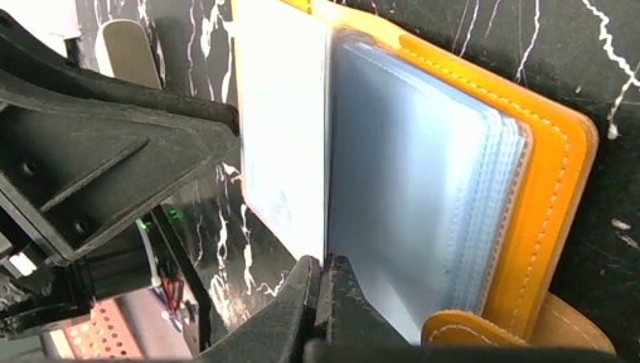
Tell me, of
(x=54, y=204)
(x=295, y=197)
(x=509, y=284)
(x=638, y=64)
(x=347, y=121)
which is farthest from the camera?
(x=54, y=204)

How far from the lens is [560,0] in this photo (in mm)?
101

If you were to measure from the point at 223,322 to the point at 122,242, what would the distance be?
0.125 metres

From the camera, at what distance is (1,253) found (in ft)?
0.715

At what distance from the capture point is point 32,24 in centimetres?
61.2

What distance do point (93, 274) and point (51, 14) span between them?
337 millimetres

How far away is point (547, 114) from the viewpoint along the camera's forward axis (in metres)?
0.099

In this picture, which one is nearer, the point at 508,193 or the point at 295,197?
the point at 508,193

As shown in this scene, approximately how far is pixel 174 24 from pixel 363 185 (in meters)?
0.194

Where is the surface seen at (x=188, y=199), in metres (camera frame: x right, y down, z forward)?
(-0.087, 0.012, 0.367)

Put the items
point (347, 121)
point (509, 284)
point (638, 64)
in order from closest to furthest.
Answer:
1. point (638, 64)
2. point (509, 284)
3. point (347, 121)

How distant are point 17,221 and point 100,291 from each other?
0.235m

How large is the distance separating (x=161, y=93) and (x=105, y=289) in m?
0.249

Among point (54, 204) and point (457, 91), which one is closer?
point (457, 91)

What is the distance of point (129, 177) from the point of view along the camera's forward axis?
230 mm

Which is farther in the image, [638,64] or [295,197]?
[295,197]

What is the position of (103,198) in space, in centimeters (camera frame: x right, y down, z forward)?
(-8.9, 0.7, 23.1)

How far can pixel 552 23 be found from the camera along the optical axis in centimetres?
10.3

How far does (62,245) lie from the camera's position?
8.65 inches

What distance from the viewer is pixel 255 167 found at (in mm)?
226

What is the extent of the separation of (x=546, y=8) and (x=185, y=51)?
9.00 inches

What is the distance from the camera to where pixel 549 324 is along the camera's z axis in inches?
4.45

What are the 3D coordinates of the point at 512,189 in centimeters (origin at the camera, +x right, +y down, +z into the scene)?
(3.9, 0.2, 10.8)
